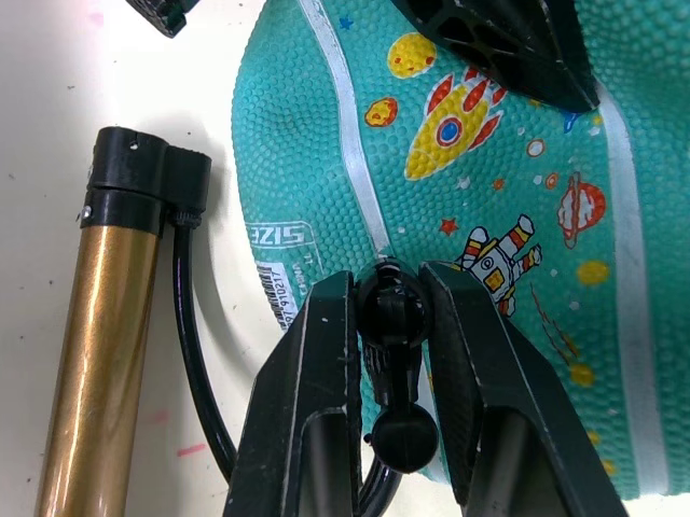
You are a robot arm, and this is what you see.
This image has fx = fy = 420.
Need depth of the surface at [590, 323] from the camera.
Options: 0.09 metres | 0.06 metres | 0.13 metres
0.09 metres
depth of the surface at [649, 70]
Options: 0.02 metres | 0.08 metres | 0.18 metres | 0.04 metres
0.08 metres
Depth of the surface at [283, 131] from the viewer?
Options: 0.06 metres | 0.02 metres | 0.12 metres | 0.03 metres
0.12 metres
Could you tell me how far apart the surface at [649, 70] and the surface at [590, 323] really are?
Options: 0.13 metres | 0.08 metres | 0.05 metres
0.05 metres
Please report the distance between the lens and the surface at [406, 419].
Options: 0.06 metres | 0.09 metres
0.09 metres
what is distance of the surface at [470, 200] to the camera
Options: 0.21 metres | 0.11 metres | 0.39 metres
0.11 metres
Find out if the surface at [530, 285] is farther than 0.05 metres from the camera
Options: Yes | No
Yes
